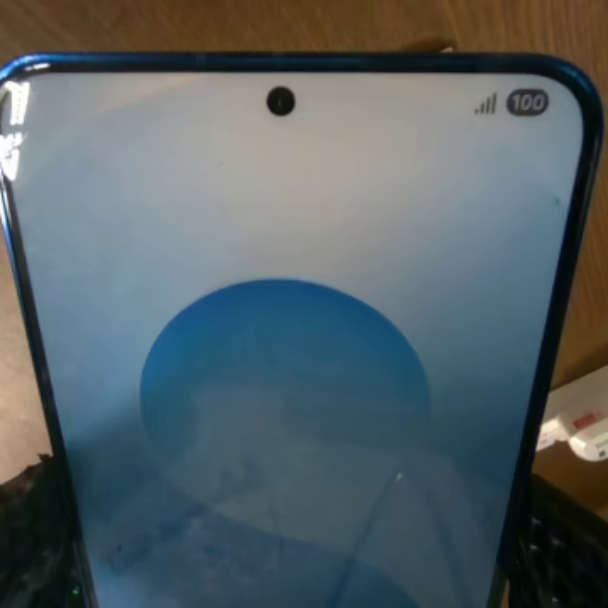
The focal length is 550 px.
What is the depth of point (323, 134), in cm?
6.6
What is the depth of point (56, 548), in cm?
8.4
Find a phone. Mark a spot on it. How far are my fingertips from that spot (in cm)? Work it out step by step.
Where the fingertips would meet: at (294, 499), depth ≈ 9.5 cm
Phone: at (293, 218), depth ≈ 7.0 cm
Ahead = object depth - fingertip depth = 7.0 - 9.5 = -2.5 cm
Right of the fingertips ≈ 0.0 cm
Down from the fingertips ≈ -4.5 cm
Total distance = √(ahead² + right² + down²) = √((-2.5)² + 0.0² + (-4.5)²) = 5.1 cm
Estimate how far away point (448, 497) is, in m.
0.09
